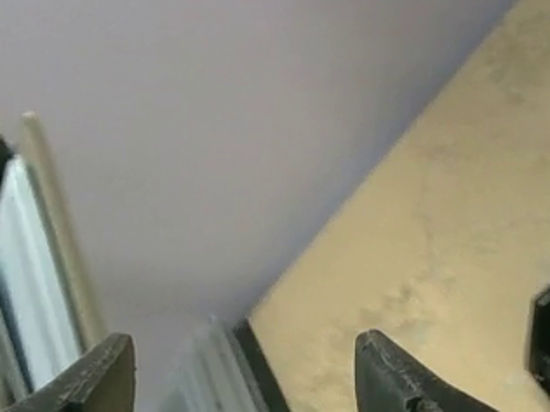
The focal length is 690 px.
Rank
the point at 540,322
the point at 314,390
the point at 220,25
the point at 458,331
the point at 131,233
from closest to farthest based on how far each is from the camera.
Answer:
the point at 540,322, the point at 458,331, the point at 314,390, the point at 220,25, the point at 131,233

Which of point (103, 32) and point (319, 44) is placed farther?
point (319, 44)

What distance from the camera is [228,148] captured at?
786 mm

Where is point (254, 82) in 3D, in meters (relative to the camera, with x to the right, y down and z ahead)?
(-0.023, -0.134, 0.763)

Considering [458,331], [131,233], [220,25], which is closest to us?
[458,331]

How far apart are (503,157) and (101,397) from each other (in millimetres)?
598

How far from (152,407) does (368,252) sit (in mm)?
378

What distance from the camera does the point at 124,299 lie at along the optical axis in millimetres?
829

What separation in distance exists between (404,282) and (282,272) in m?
0.24

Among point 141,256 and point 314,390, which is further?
point 141,256

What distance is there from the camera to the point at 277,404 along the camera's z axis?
0.70 m

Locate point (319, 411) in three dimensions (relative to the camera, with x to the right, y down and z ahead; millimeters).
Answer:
(43, 200, 652)

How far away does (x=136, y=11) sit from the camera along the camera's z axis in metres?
0.70

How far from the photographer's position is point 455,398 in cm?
10.0

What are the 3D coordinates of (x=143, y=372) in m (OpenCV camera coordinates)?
(-0.174, 0.221, 0.881)

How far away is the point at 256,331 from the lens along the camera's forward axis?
80.4cm

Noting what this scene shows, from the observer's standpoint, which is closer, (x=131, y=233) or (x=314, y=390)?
(x=314, y=390)

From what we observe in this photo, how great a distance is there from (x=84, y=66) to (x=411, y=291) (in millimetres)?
397

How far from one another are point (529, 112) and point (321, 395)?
0.34 m

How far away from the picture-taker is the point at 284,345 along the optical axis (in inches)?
29.51

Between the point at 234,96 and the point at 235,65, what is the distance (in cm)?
3.4

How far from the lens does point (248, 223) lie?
0.83 meters

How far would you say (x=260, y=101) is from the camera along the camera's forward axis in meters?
0.77
